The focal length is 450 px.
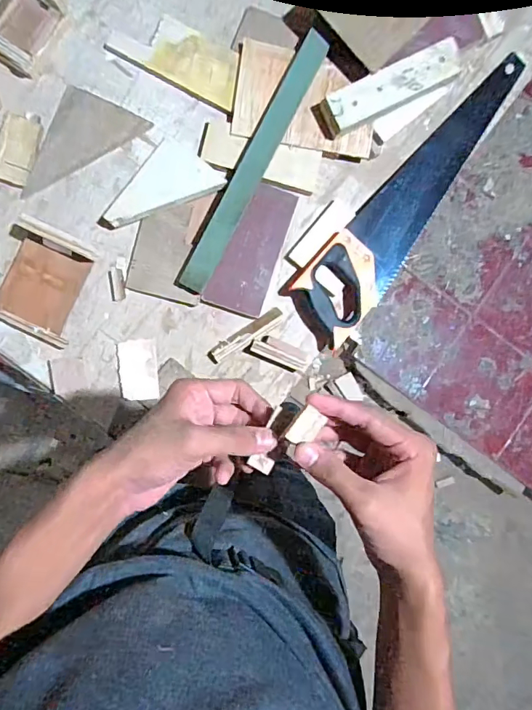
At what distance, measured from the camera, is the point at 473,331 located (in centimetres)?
132.8

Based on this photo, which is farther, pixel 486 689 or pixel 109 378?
pixel 486 689

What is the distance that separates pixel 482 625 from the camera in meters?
1.504

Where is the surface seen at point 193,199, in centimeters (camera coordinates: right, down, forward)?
(-10.7, -23.1, 67.6)

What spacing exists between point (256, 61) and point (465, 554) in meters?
1.474

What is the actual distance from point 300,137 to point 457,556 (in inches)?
53.53

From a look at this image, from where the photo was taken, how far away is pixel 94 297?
2.216 ft

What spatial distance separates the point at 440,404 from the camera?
132.1cm

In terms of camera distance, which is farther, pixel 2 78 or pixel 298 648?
pixel 2 78

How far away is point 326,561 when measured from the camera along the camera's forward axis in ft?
1.607

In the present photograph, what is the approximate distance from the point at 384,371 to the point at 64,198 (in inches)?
38.21

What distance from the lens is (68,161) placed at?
26.47 inches

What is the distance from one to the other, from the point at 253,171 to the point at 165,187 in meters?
0.133

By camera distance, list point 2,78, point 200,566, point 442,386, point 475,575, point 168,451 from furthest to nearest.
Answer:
point 475,575 > point 442,386 > point 2,78 > point 200,566 > point 168,451

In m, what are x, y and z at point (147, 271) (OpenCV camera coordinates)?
(-0.178, -0.124, 0.680)

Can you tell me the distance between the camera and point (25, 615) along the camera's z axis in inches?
12.01

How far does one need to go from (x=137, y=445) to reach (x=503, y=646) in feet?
5.693

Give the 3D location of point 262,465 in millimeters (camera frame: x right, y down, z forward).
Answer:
(-2, 84, 343)

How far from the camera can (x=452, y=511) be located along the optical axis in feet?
4.686

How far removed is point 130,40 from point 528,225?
1.200m

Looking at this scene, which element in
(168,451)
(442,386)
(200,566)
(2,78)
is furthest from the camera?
(442,386)

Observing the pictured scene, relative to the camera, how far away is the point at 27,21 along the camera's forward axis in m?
0.641

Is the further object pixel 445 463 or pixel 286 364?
pixel 445 463
